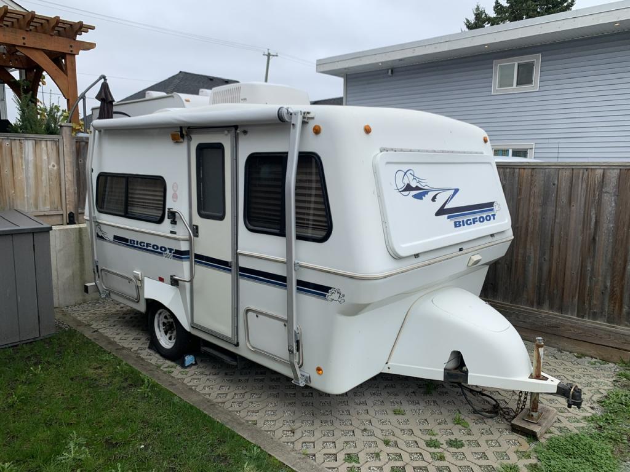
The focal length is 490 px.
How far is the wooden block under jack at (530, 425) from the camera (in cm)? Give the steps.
Edge pixels: (511, 421), (555, 421)
Real span ≈ 33.2 cm
Span in pixels = 555 - 511 = 44 px
Depth = focal length · real span / span in pixels = 490 · 33.2 / 44 = 369.7 cm
